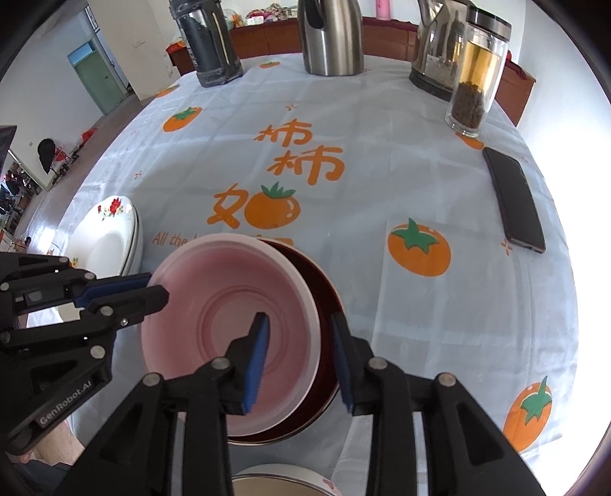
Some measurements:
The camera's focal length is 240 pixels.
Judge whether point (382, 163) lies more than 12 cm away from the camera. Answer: Yes.
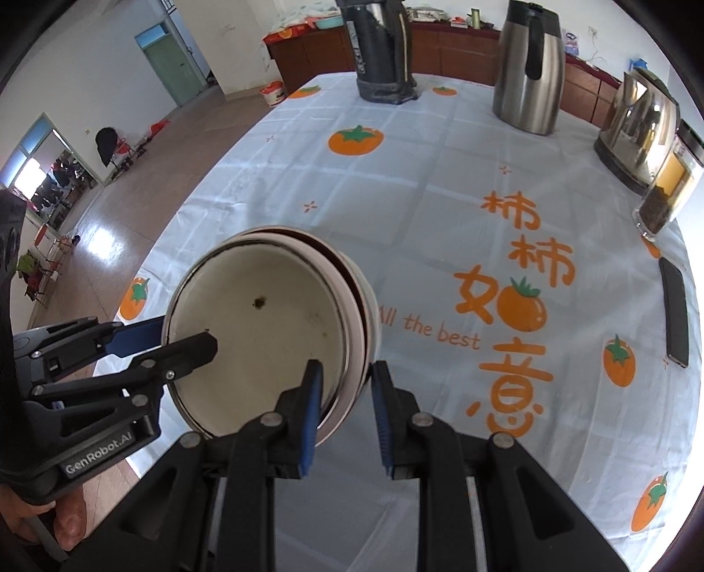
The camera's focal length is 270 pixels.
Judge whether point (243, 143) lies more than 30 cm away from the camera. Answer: Yes.
